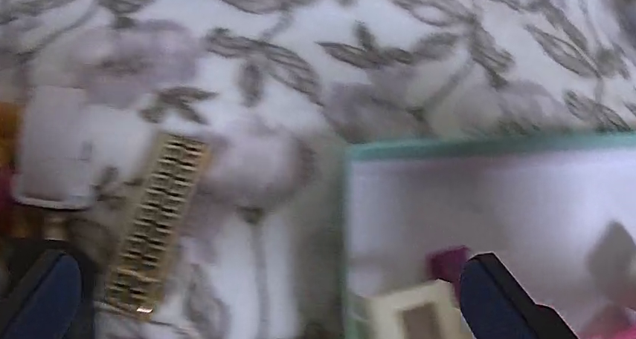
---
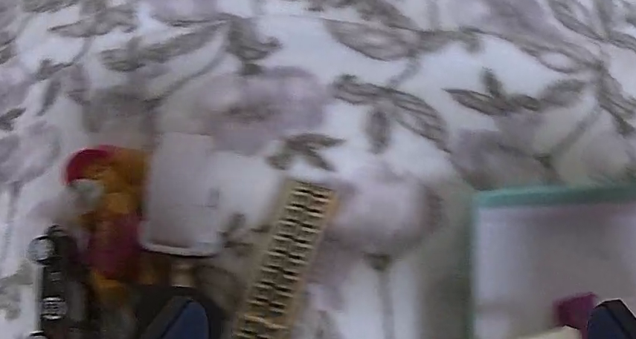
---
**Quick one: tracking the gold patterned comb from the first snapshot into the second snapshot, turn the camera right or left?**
right

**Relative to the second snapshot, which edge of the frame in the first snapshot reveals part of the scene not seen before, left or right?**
right

